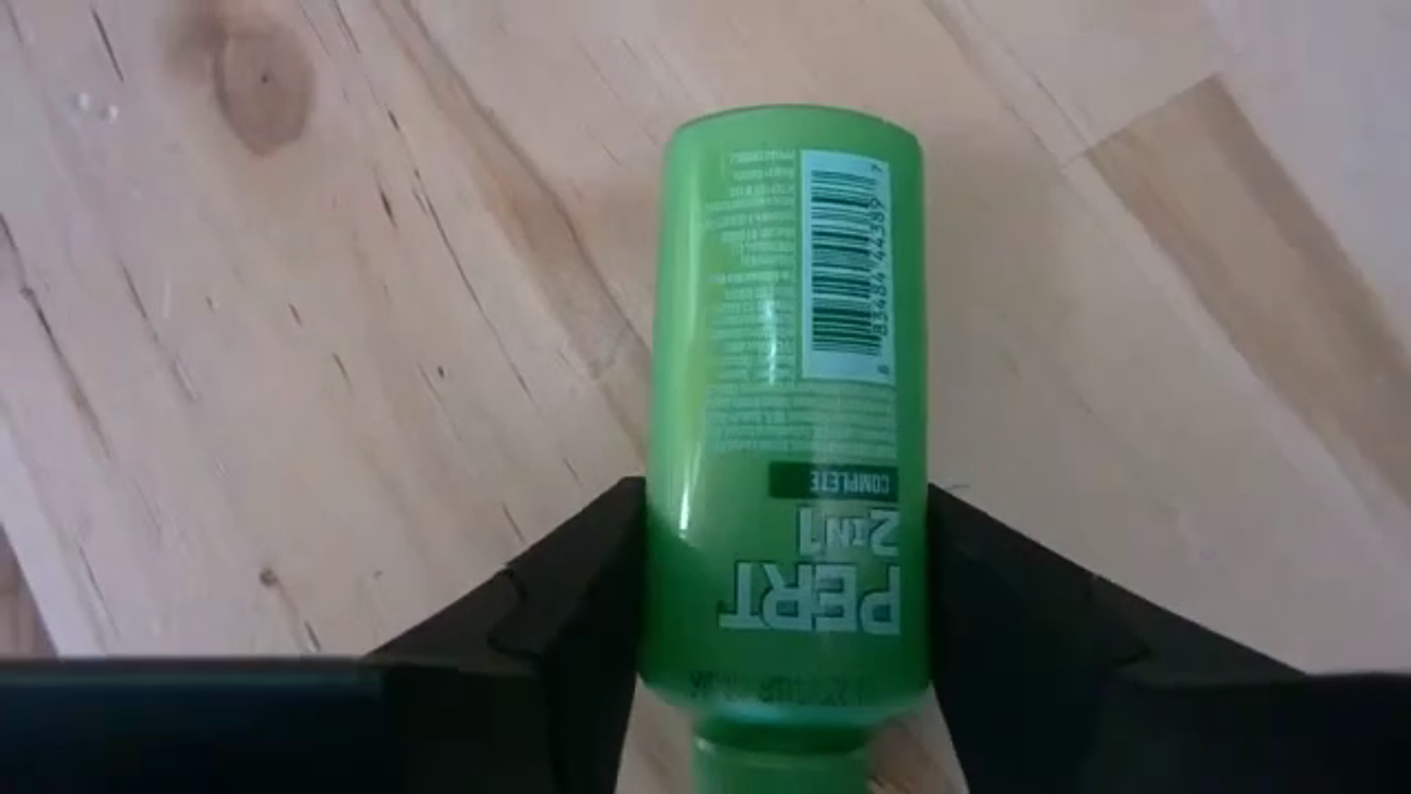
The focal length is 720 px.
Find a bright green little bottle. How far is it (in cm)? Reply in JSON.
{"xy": [783, 331], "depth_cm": 8.6}
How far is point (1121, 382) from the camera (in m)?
0.107
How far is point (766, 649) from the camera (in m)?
0.080
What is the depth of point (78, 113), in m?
0.107
